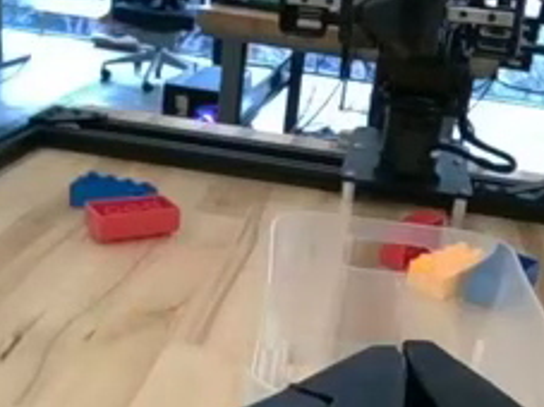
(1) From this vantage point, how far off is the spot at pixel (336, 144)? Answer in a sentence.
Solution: The picture puts the spot at pixel (336, 144) at a depth of 0.860 meters.
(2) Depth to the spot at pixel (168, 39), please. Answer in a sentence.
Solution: From where the picture was taken, the spot at pixel (168, 39) is about 4.058 meters away.
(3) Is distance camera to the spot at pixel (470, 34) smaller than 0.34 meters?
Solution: No.
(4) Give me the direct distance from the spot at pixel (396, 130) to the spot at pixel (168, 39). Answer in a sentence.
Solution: Going straight from the spot at pixel (396, 130) to the spot at pixel (168, 39) covers 3.460 meters.
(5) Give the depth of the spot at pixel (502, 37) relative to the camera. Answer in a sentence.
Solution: The picture puts the spot at pixel (502, 37) at a depth of 0.584 meters.
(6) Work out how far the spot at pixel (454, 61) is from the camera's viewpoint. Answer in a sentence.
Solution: As far as I can tell, the spot at pixel (454, 61) is 0.689 meters from the camera.
